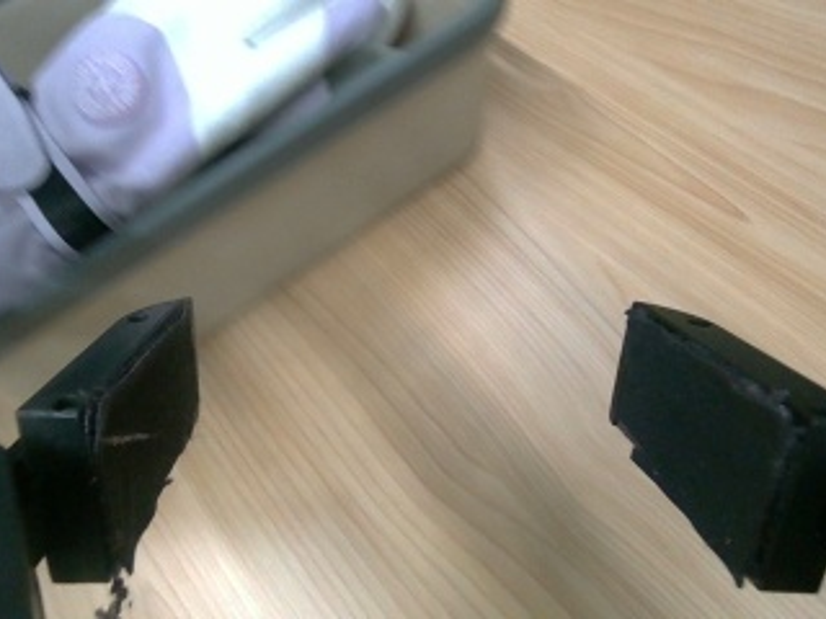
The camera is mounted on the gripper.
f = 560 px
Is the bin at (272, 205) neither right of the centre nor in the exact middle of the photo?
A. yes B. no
A
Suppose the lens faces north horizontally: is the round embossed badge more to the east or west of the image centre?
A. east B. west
B
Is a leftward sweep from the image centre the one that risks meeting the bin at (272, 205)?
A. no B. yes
B
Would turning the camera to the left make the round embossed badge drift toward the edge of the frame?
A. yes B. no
B
